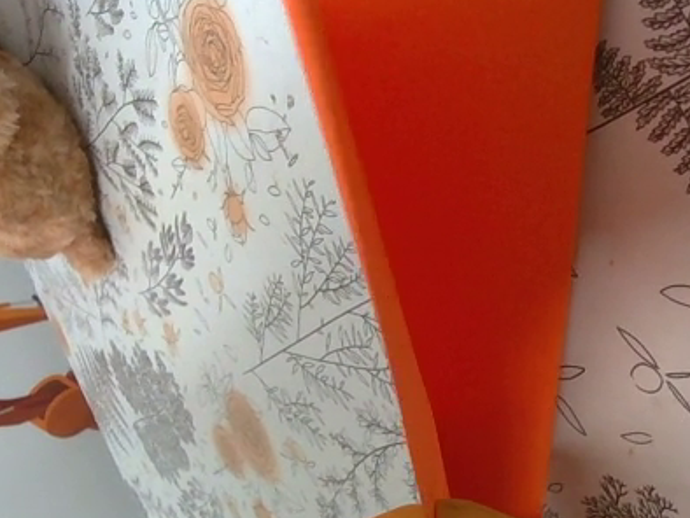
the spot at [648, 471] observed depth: 0.134 m
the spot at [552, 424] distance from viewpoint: 0.152 m
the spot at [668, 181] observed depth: 0.112 m
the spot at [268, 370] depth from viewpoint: 0.279 m
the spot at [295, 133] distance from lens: 0.205 m
